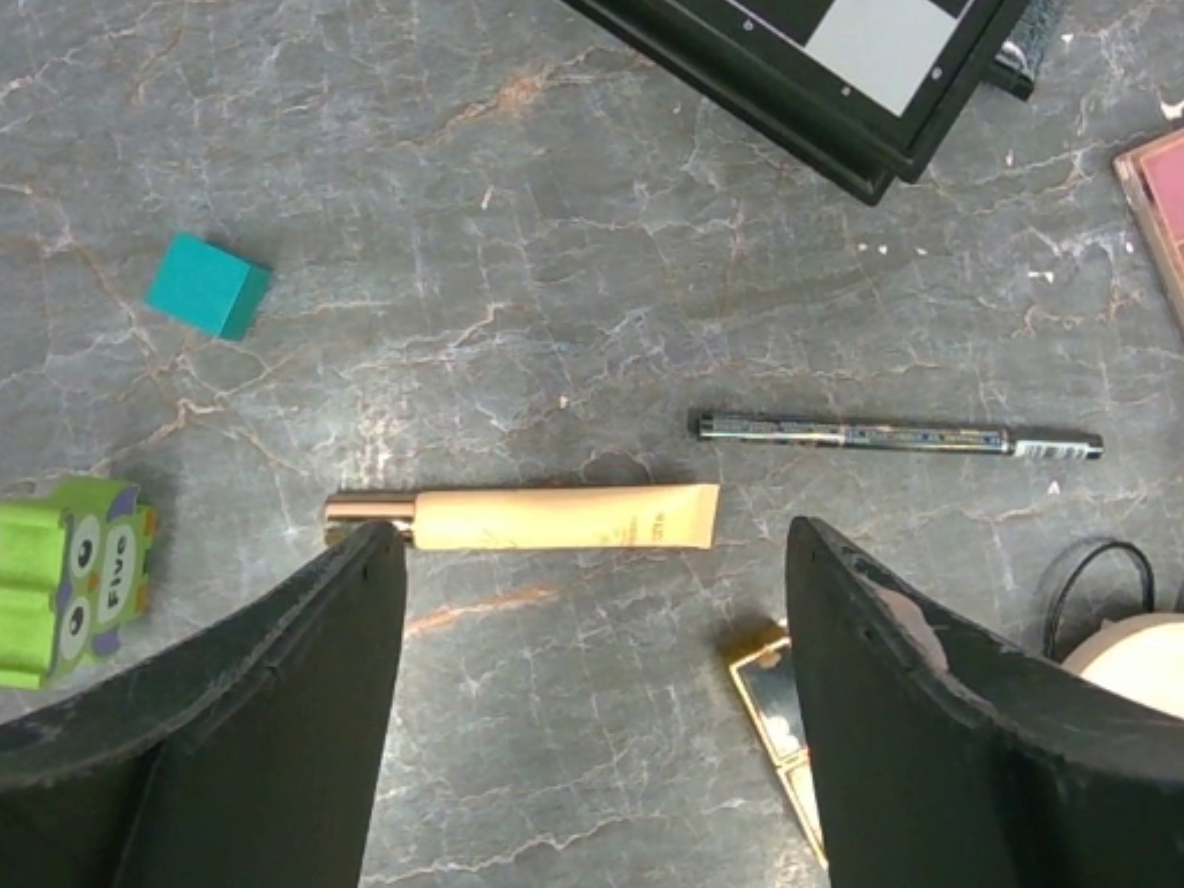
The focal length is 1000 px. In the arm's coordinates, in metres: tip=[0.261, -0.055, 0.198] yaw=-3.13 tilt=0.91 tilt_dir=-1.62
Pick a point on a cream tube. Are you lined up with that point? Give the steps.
Cream tube: pixel (612, 515)
Where the gripper would land if lowered vertically: (559, 488)
Error right in the picture: about 0.017 m
Error up in the picture: about -0.009 m
Picture right, in the arm's axes = (cos(yaw), sin(yaw)) = (cos(-3.13), sin(-3.13)) = (-1.000, -0.012)
Picture up, in the arm's axes = (-sin(yaw), cos(yaw)) = (0.012, -1.000)
Move = error right * picture right + error up * picture up = 0.017 * (-1.000, -0.012) + (-0.009) * (0.012, -1.000) = (-0.017, 0.009) m
New position = tip + move = (0.261, -0.055) + (-0.017, 0.009) = (0.244, -0.046) m
Distance to move = sqrt((-0.017)^2 + 0.009^2) = 0.019 m
Lined up (within 0.02 m)? 0.019 < 0.02, so yes
